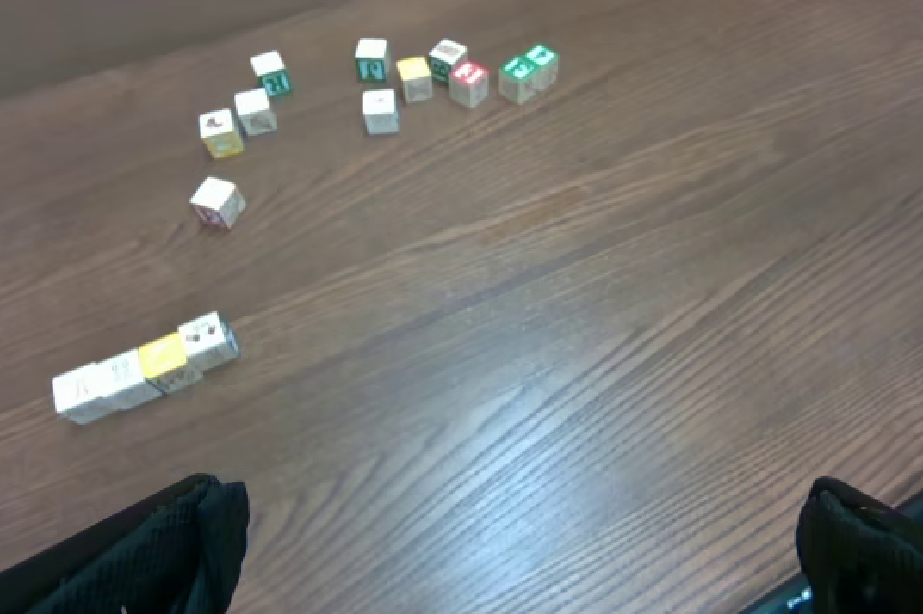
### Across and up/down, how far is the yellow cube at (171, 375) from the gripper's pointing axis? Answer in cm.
Aligning the claw with the yellow cube at (171, 375) in gripper coordinates takes 24.3cm to the left and 15.2cm down.

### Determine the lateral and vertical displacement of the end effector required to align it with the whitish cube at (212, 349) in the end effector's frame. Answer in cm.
The in-plane displacement from the gripper axis to the whitish cube at (212, 349) amounts to 21.6cm to the left and 13.9cm down.

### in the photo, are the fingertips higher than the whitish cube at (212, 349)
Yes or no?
No.

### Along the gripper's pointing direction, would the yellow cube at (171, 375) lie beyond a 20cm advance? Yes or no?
Yes.

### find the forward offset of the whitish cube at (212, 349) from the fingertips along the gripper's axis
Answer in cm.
The whitish cube at (212, 349) is 29.2cm ahead.

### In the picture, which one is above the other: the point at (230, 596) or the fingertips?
The fingertips appear above the point at (230, 596) in the picture.

